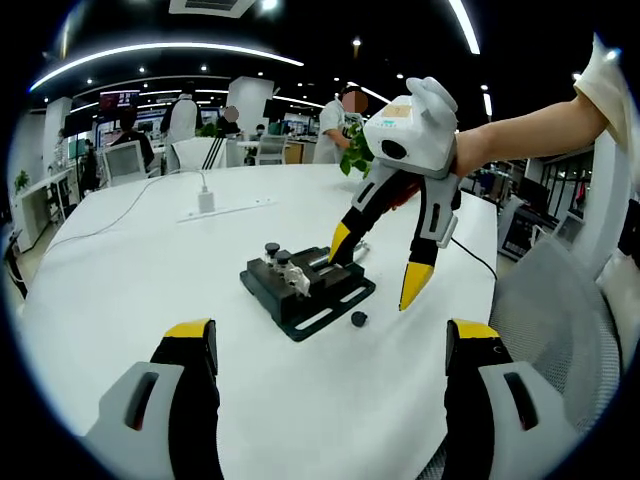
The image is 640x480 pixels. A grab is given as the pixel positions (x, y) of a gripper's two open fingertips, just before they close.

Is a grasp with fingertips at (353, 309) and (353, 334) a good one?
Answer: No

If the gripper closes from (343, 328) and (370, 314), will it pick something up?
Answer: Yes

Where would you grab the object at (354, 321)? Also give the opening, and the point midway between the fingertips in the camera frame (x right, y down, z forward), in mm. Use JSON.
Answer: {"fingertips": [[342, 324], [373, 318]], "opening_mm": 42, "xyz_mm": [37, 106, 236]}

